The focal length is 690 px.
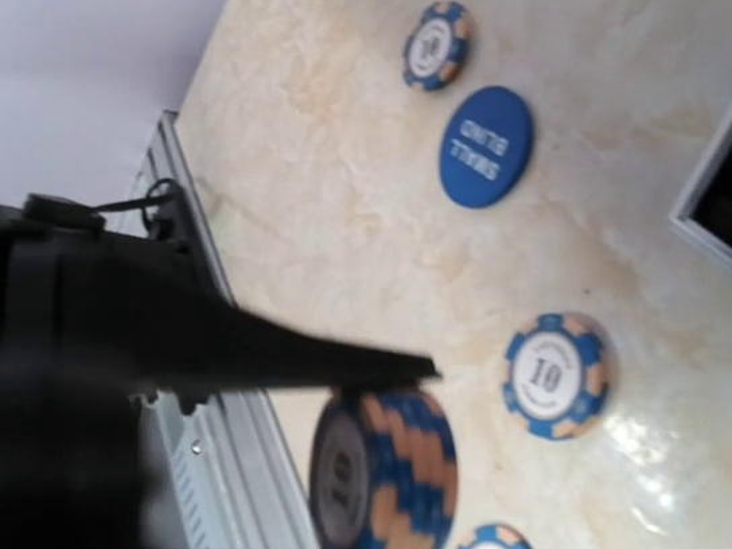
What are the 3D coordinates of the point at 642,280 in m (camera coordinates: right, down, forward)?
(0.084, 0.002, 0.200)

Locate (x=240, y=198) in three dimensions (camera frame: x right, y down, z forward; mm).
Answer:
(-83, -50, 449)

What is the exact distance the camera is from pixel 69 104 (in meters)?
0.584

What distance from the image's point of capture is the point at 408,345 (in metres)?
0.285

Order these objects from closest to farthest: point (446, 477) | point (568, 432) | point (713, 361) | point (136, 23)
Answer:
point (446, 477) → point (713, 361) → point (568, 432) → point (136, 23)

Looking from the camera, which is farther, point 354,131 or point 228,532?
point 228,532

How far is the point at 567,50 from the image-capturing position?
0.781 feet

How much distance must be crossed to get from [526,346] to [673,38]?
4.36 inches

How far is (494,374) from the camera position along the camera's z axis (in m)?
0.243

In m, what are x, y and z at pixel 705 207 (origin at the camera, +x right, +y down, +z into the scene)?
(0.080, -0.016, 0.153)

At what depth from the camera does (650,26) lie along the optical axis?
0.687 ft

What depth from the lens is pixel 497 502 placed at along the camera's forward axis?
0.231 meters

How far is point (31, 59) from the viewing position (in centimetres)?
53.9

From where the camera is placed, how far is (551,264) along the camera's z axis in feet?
0.756

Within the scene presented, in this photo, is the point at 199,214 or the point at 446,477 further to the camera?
the point at 199,214

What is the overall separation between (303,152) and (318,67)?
5.2 centimetres

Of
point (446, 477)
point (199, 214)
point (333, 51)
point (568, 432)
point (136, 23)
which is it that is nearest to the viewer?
point (446, 477)

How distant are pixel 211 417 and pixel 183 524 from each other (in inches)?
3.12

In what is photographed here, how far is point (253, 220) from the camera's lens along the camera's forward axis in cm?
42.6

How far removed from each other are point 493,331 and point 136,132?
49.3 cm

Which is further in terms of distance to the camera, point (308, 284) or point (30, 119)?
point (30, 119)

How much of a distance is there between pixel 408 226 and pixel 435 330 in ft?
0.166

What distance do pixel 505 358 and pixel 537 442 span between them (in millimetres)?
30
